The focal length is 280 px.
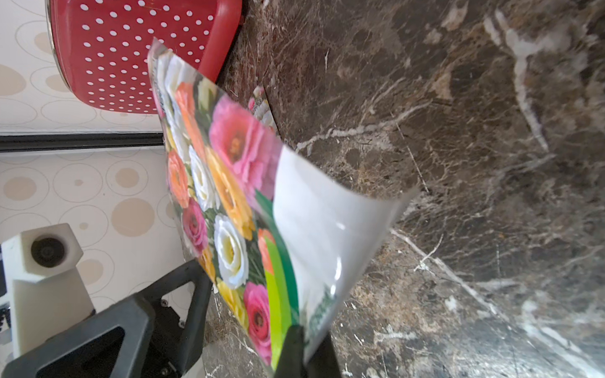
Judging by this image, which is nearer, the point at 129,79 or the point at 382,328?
the point at 382,328

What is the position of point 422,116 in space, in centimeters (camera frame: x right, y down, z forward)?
(7.7, -4.4, 17.8)

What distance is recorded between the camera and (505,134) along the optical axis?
143 millimetres

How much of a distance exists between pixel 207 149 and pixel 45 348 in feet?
0.433

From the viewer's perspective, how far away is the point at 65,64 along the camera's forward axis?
343 mm

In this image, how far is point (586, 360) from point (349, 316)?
15.9cm

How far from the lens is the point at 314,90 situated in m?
0.259

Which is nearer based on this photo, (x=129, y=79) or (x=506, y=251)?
(x=506, y=251)

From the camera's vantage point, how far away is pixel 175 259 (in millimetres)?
840

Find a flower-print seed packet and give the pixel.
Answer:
(228, 189)

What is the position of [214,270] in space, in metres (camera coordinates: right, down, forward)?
(-0.048, 0.041, 0.156)

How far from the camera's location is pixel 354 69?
0.217 metres

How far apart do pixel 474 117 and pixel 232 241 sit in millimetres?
142

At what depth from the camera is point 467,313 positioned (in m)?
0.172

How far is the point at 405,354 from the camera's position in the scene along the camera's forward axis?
21.3cm

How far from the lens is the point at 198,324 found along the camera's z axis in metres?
0.199

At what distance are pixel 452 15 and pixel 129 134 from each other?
2.999 ft

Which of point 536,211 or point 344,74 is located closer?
point 536,211
